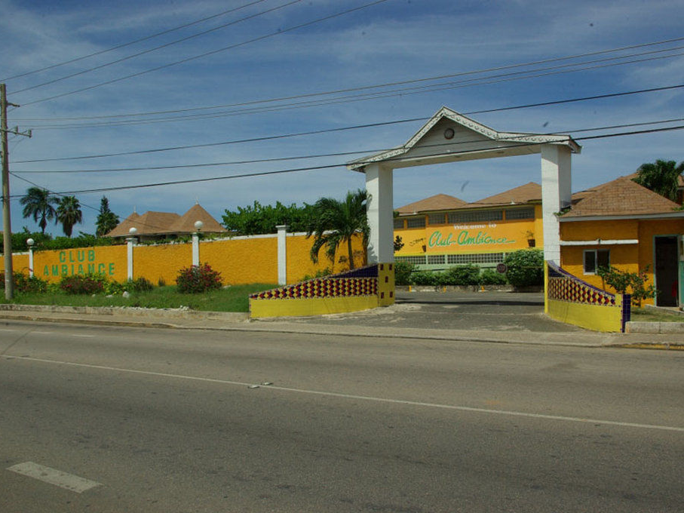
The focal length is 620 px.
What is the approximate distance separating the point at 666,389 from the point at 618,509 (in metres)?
4.91

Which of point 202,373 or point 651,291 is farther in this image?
point 651,291

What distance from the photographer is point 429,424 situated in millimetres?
7007

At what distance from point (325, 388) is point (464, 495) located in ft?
14.6

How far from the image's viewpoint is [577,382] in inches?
368

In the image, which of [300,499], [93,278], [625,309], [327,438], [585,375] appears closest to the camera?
[300,499]

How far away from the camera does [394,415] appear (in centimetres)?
745

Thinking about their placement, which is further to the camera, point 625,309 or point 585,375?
point 625,309

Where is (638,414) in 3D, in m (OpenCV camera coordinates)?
(3.50, 1.87, 7.33)

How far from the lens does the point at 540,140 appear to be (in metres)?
19.5

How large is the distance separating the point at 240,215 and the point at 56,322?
1477cm

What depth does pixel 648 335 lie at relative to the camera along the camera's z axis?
47.0ft

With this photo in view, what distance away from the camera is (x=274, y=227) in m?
35.3

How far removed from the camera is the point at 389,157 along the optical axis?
22.1 meters

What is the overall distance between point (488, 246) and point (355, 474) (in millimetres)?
37607

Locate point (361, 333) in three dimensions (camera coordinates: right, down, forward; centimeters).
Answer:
(54, 211, 1688)

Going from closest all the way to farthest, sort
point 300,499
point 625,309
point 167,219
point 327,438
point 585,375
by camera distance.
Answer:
1. point 300,499
2. point 327,438
3. point 585,375
4. point 625,309
5. point 167,219

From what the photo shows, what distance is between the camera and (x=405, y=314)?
2069cm

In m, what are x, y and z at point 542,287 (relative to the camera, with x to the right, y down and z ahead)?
(11.63, 1.81, 35.90)

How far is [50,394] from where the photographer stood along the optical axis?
8.98 meters

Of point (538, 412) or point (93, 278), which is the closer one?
point (538, 412)

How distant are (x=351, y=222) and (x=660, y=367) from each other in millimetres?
13238

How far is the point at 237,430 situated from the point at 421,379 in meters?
3.79
